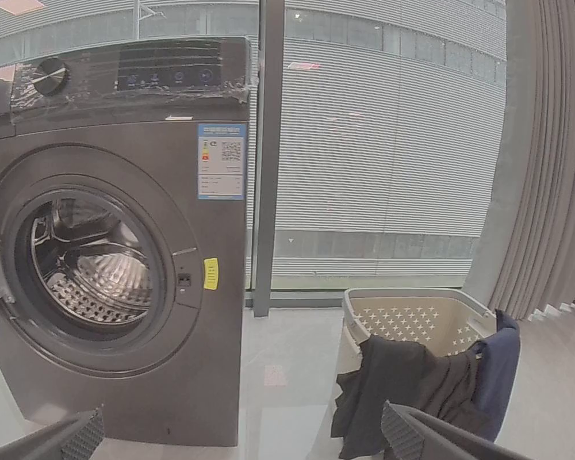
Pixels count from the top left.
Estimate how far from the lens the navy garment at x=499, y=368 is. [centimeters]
53.3 cm

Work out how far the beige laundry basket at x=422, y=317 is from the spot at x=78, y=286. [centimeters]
93.5 cm

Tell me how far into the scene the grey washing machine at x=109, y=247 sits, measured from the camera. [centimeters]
71.6 cm

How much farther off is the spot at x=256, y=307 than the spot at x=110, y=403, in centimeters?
70.5 cm

